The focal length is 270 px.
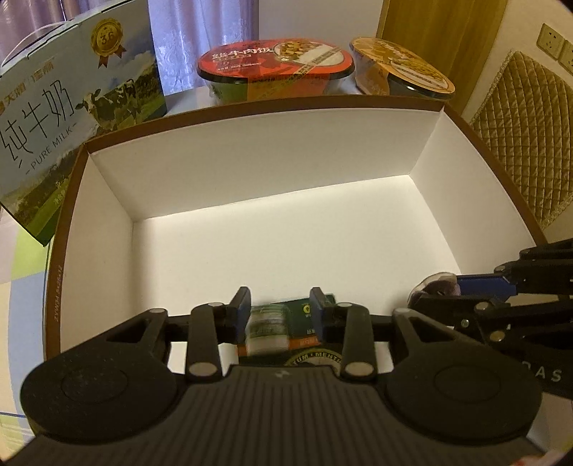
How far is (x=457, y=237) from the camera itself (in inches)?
9.25

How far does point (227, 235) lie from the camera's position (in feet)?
0.824

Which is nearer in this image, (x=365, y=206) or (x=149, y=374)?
(x=149, y=374)

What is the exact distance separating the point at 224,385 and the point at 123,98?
1.176 ft

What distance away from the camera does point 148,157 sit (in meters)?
0.194

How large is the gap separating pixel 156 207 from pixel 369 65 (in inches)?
13.96

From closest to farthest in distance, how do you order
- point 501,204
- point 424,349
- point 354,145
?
point 424,349 < point 501,204 < point 354,145

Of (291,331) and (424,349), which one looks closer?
(424,349)

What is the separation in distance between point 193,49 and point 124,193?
1.065 metres

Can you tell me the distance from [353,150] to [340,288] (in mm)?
134

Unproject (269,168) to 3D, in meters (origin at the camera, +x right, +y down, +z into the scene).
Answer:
(-0.008, -0.058, 0.244)

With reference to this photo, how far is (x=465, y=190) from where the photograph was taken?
21.4 cm

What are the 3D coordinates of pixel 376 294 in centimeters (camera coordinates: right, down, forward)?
(8.9, 5.9, 22.3)

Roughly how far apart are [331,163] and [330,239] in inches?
2.98

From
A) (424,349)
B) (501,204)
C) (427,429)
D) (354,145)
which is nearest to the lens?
(427,429)

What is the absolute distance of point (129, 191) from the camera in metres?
0.217

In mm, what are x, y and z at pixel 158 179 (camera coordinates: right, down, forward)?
(-107, -45, 217)

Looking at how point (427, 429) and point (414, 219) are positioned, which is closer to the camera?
point (427, 429)

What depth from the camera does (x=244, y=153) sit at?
220 millimetres

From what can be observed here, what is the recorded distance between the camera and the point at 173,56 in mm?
893

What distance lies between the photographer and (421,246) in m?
0.247

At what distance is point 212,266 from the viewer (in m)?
0.234

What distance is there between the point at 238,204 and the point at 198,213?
43mm
